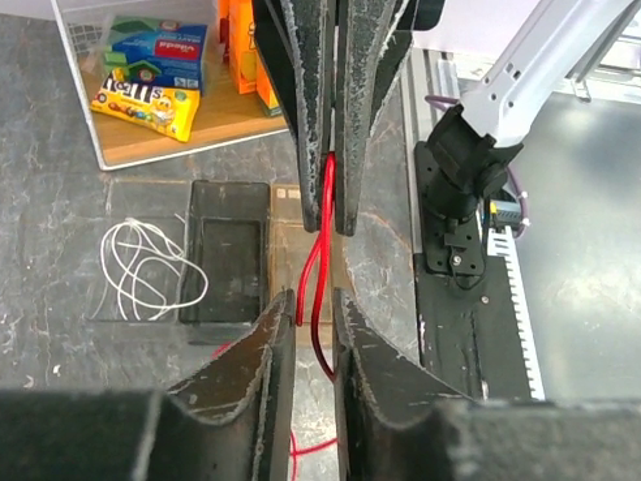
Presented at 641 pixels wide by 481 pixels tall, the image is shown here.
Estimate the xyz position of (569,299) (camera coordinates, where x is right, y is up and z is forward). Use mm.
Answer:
(291, -68, 595)

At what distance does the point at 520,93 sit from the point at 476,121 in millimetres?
51

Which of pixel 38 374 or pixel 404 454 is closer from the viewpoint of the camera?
pixel 404 454

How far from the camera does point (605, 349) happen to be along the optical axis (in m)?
0.565

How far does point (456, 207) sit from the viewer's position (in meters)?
0.594

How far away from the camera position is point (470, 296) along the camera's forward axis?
0.577m

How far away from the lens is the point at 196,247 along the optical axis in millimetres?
558

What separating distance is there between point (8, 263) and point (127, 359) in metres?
0.166

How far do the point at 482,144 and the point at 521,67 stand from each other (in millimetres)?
79

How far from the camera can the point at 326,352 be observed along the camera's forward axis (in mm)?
521

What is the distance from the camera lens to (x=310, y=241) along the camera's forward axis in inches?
22.99

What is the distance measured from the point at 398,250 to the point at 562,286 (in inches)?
7.87

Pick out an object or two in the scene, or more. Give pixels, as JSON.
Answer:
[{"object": "red wire", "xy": [326, 235]}]

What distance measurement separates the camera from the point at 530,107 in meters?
0.475

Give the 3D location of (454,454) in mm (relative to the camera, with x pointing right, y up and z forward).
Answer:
(9, -14, 33)

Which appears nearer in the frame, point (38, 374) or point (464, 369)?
point (38, 374)

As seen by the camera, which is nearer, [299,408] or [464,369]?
[299,408]

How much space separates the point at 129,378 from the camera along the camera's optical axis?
0.478m
